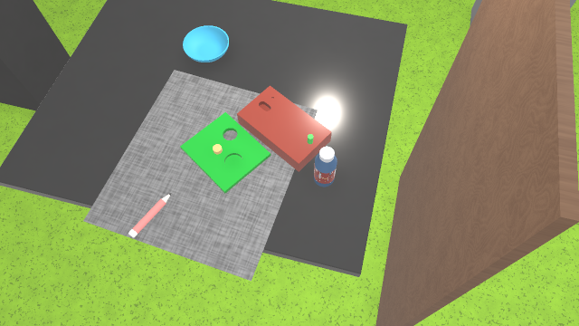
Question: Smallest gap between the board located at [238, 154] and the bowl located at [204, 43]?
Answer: 0.15 m

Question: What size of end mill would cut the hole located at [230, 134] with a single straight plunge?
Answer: 0.03 m

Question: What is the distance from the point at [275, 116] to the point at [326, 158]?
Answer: 0.20 m

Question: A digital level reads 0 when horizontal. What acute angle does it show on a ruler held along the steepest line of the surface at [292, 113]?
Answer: 0°

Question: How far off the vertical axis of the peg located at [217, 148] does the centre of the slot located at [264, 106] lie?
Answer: 0.15 m

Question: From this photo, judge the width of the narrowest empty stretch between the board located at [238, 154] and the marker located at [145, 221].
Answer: 0.08 m

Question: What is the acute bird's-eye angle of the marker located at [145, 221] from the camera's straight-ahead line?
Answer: 38°

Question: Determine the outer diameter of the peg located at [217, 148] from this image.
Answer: 0.02 m

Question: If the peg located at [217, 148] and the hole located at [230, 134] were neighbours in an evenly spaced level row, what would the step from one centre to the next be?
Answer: 0.05 m

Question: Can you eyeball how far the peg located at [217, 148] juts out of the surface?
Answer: 0.01 m

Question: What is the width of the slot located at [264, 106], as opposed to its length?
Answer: 0.02 m

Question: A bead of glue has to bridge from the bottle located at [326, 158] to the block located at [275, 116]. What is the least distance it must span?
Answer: 0.03 m

